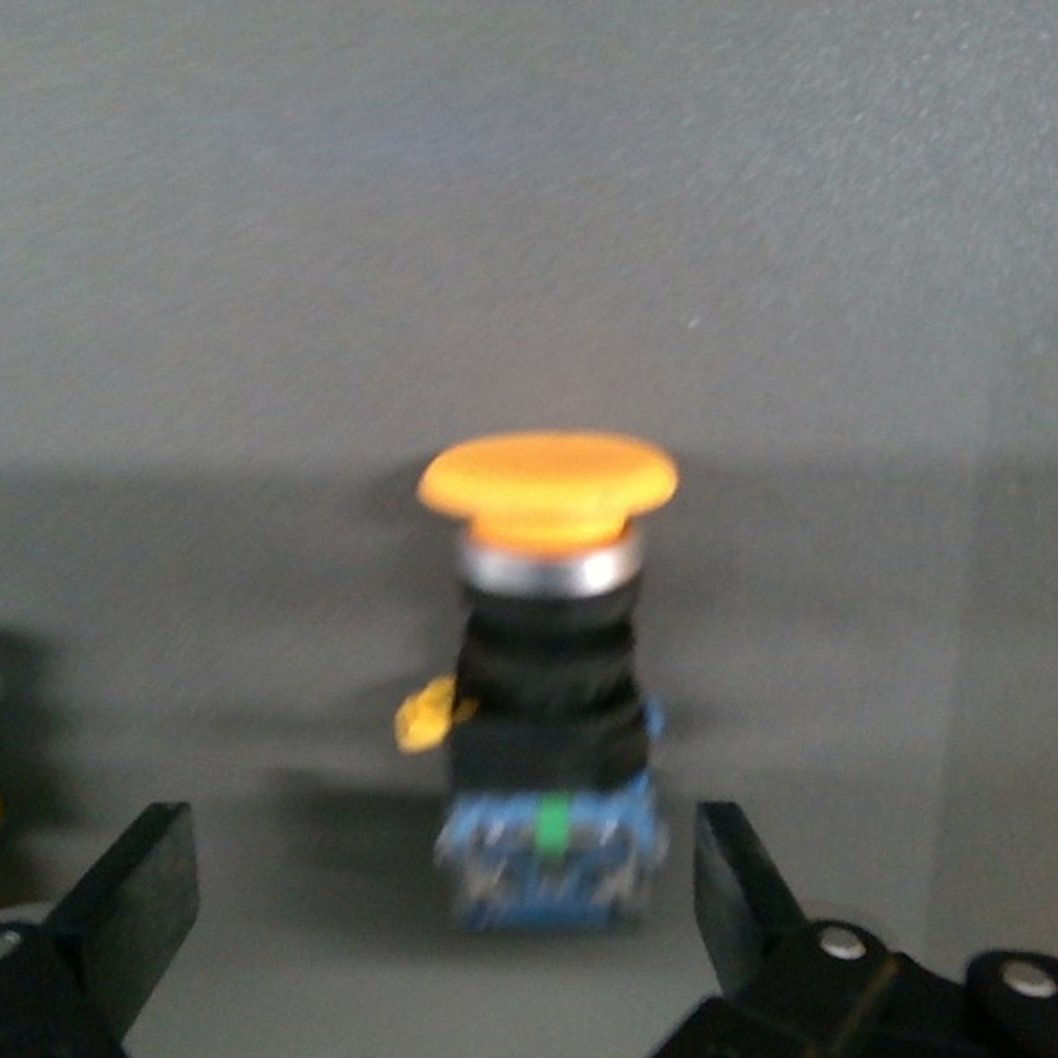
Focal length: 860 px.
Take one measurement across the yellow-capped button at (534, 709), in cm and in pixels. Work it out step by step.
True span ≈ 8.8 cm
Opposite edges: (527, 926), (543, 432)
Apparent span = √((543 - 527)² + (926 - 432)²) = 494 px
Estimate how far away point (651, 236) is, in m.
0.15
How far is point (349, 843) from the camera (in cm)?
17.4
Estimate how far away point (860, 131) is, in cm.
14.1
